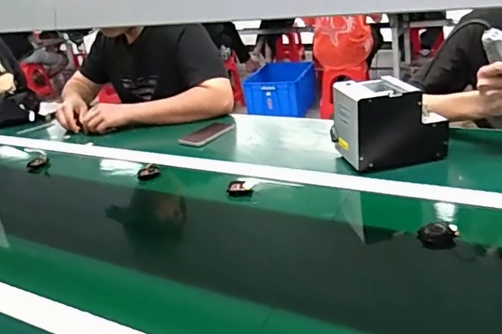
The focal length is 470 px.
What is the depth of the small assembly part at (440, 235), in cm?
67.3
